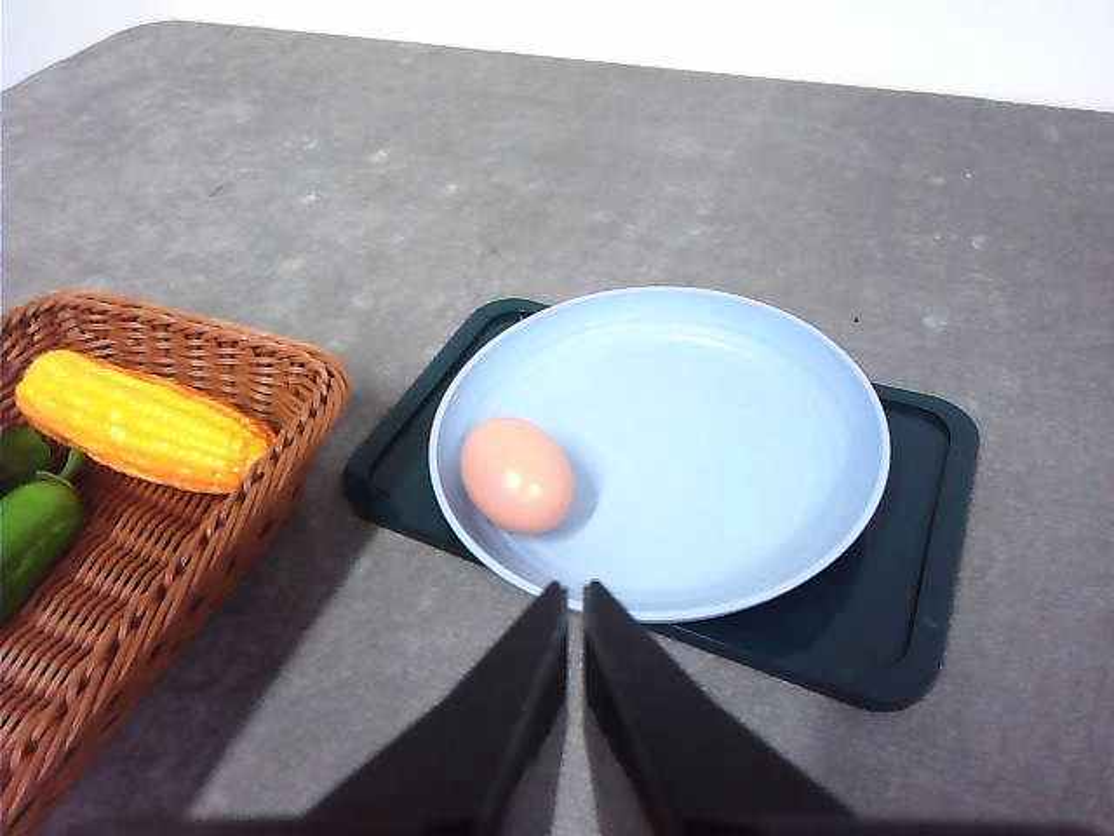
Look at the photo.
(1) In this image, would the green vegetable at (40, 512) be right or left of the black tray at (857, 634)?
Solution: left
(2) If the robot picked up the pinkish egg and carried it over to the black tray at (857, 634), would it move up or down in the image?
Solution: down
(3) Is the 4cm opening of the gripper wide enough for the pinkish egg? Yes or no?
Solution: no
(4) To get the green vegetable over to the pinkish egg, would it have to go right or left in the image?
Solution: right
